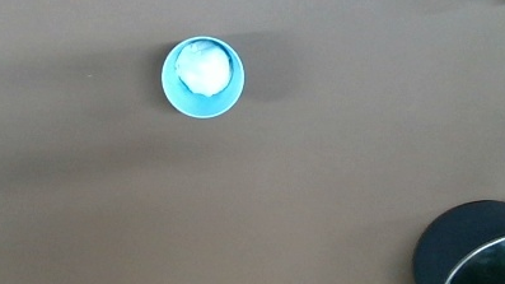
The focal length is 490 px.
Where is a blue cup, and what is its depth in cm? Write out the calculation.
Pixel: (201, 107)
Edges: (162, 77), (243, 77)
Size in pixels = 243 - 162 = 81 px
Actual size ~ 8.5 cm
Depth = focal length * actual size / size in pixels = 490 * 8.5 / 81 = 51.4 cm
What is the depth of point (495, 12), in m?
0.504
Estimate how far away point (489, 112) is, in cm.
53.2
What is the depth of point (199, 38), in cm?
50.5
